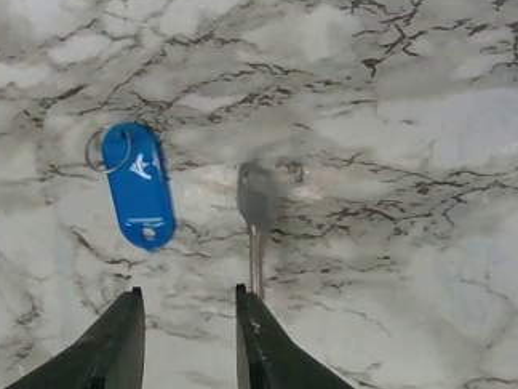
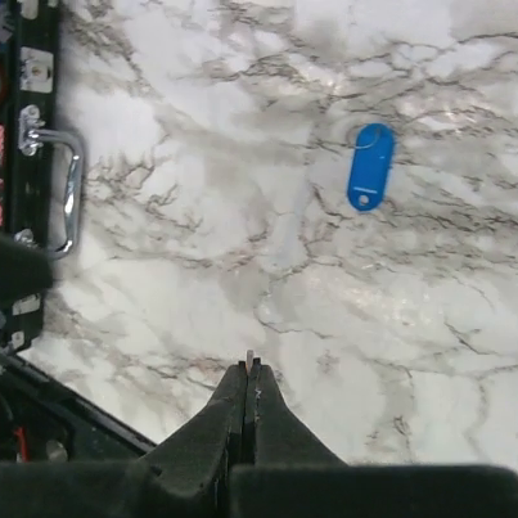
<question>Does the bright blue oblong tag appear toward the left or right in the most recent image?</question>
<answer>right</answer>
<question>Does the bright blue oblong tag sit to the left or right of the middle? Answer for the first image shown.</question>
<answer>left</answer>
